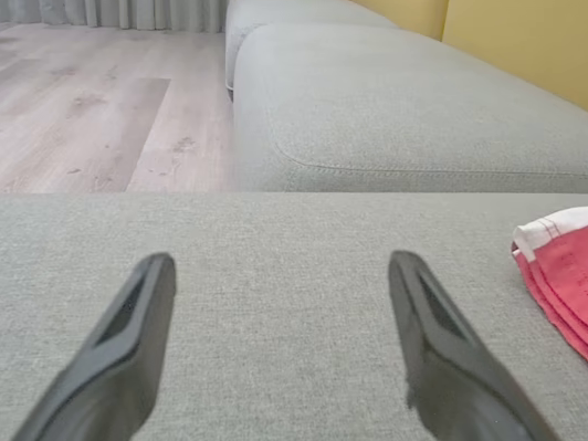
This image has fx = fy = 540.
Q: What's the range from the camera to the spot at pixel (92, 165)?
[A] 0.79 metres [B] 1.42 metres
A: [B] 1.42 metres
Q: Tell me the distance from the viewpoint to the spot at pixel (449, 367).
[A] 0.14 metres [B] 0.08 metres
A: [B] 0.08 metres
Q: how far away is the spot at pixel (171, 92) from the camera in this shot
[A] 2.12 metres [B] 1.50 metres [C] 4.22 metres [D] 2.99 metres
A: [A] 2.12 metres
Q: Any idea how far the spot at pixel (92, 165) is from the spot at pixel (331, 336)?
[A] 3.16 metres [B] 2.02 metres [C] 1.29 metres [D] 0.83 metres
A: [C] 1.29 metres
Q: depth of the spot at pixel (77, 133)
[A] 0.81 metres [B] 1.63 metres
A: [B] 1.63 metres
